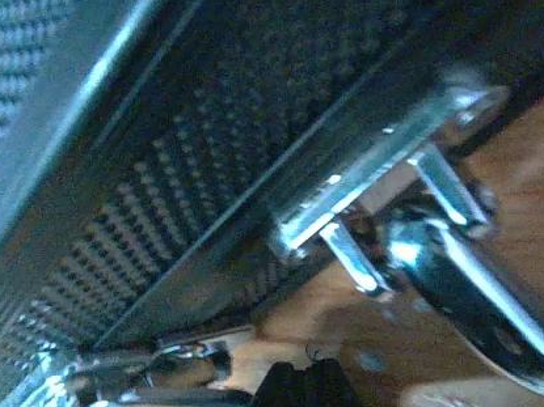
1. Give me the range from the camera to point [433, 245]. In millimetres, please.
Roughly 60 mm from the viewpoint.
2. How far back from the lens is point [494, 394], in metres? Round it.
0.08 m, roughly.
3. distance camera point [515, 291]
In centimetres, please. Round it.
Somewhere near 6 cm.
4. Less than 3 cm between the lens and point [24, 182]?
no
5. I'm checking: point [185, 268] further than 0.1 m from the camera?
no
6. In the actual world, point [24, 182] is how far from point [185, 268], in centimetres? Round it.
The distance is about 3 cm.
